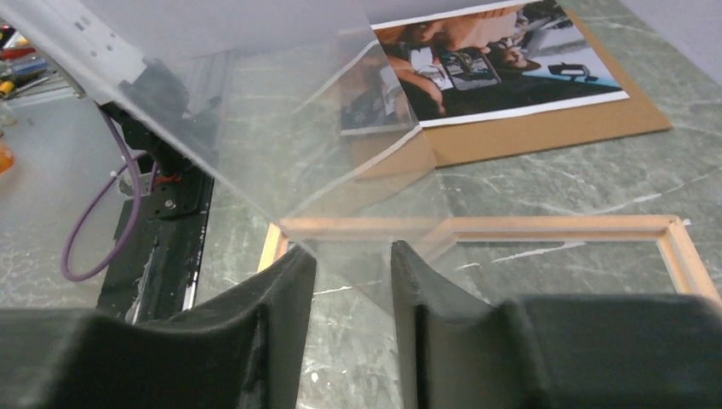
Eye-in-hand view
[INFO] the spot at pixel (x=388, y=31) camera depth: 68 centimeters
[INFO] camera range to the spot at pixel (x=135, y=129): 44 centimeters
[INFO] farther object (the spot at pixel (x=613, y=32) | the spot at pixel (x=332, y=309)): the spot at pixel (x=613, y=32)
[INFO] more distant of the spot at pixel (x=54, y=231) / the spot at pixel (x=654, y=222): the spot at pixel (x=54, y=231)
